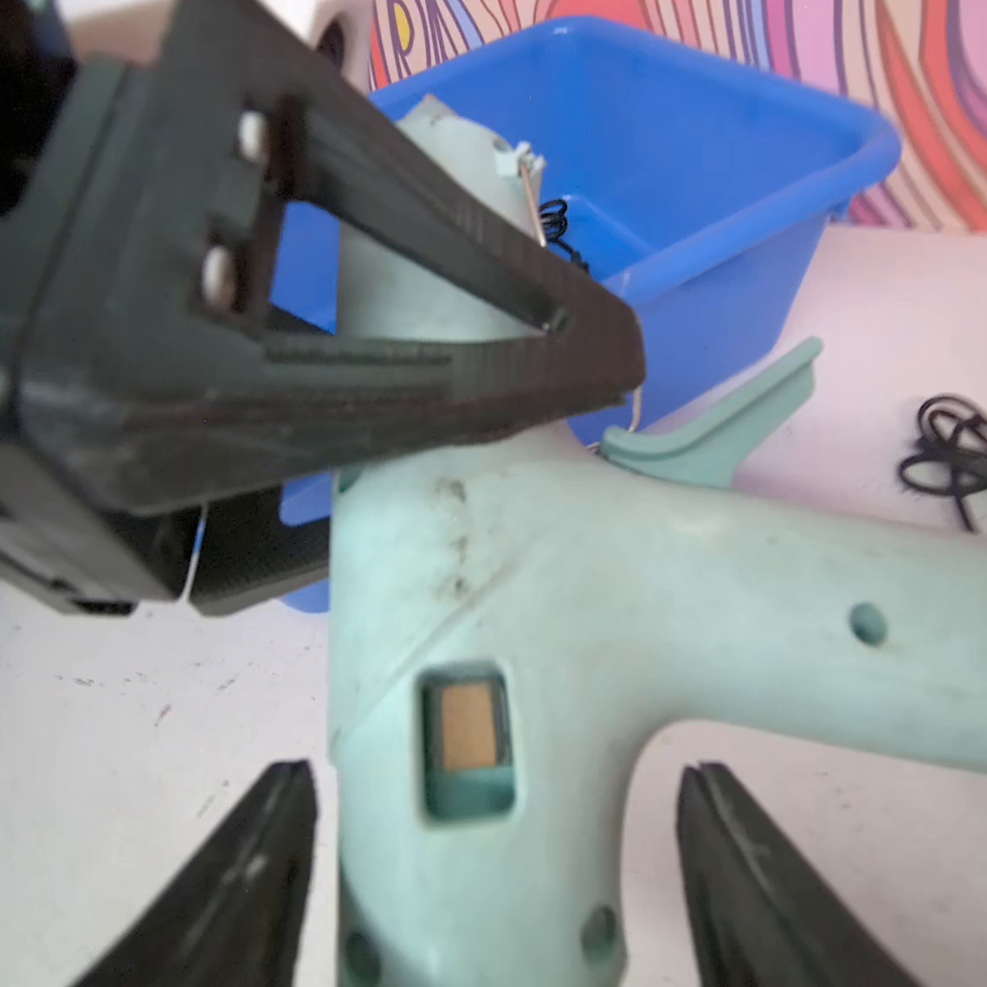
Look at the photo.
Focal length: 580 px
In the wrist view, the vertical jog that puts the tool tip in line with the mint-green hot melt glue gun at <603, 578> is 4 centimeters up.
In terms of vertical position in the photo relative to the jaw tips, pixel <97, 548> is further up.
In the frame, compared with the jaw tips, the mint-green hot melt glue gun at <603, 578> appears higher.
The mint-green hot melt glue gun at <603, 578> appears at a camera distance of 8 centimeters.
